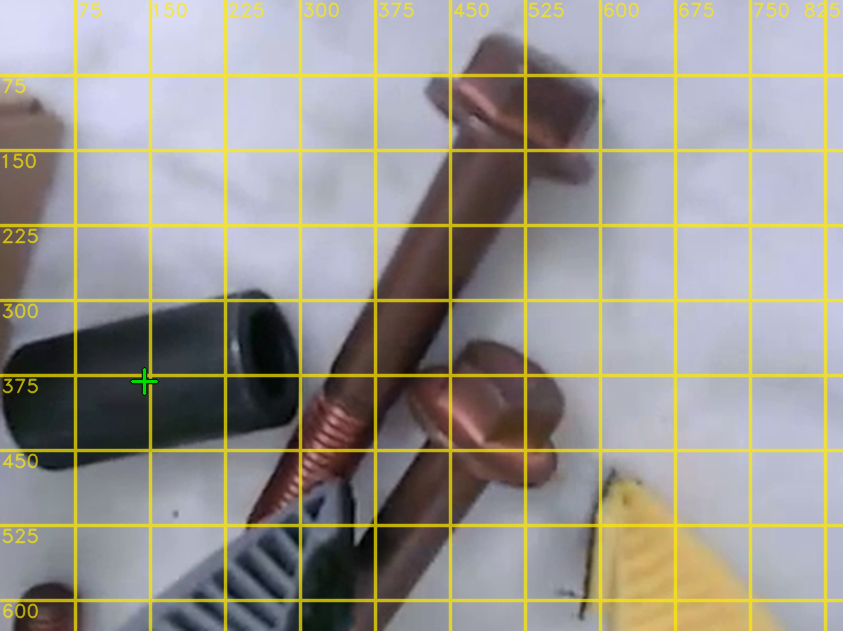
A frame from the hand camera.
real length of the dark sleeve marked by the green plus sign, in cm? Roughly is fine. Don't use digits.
four centimetres
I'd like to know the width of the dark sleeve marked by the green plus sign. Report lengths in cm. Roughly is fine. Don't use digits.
two centimetres
